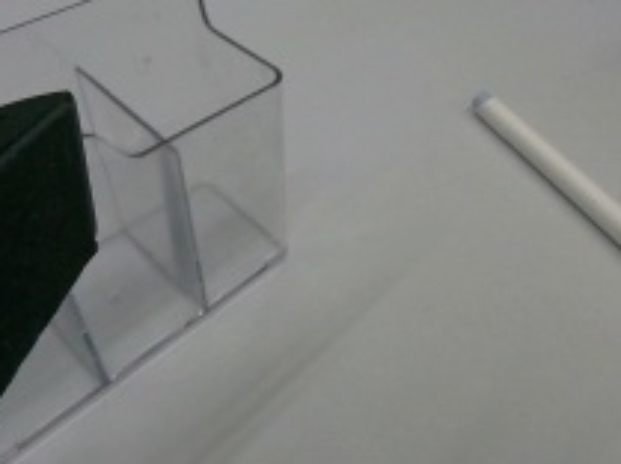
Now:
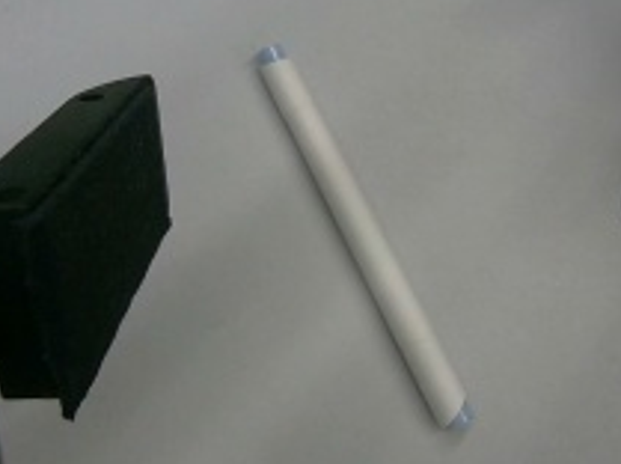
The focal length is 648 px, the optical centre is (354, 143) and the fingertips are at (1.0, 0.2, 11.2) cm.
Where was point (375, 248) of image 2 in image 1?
[606, 205]
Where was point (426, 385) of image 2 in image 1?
out of view
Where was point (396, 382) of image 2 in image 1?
out of view
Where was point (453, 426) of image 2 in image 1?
out of view
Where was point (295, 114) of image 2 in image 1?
[512, 130]
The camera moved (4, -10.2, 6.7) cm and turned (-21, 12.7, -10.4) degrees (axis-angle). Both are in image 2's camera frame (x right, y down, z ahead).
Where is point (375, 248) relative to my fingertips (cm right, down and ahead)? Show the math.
Match in image 1: (606, 205)
Lens distortion: small
Without the rotation = (606, 205) rotated by (21, -12.7, 10.4) degrees = (461, -2)
Shift in y = -2 - 248 = -250 px
Pixels from centre = -2 - 143 = -145 px
Depth = (focal length * move down - pixels from centre * move ahead) / shift = (648 * (-10.2) - (-145) * 6.7) / (-250) = (-6609.6 - (-971.5)) / (-250) = -5638.1 / (-250) = 22.6 cm
Right of the camera = (x - centre x) * depth / focal length = (375 - 354) * 22.6 / 648 = 0.7 cm
Down from the camera = (y - centre y) * depth / focal length = (248 - 143) * 22.6 / 648 = 3.7 cm
Offset = (right, down, depth) - fingertips = (0.7, 3.7, 22.6) - (1.0, 0.2, 11.2) = (-0.3, 3.5, 11.4) cm
Between the fingers? no
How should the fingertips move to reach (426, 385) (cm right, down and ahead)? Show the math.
Match in image 1: out of view, so can't triangulate
Depth by eye ≈ 21.0 cm
Right of the camera = (x - centre x) * depth / focal length = (426 - 354) * 21.0 / 648 = 2.3 cm
Down from the camera = (y - centre y) * depth / focal length = (385 - 143) * 21.0 / 648 = 7.8 cm
Offset = (right, down, depth) - fingertips = (2.3, 7.8, 21.0) - (1.0, 0.2, 11.2) = (1.3, 7.6, 9.8) cm
Between the fingers? no
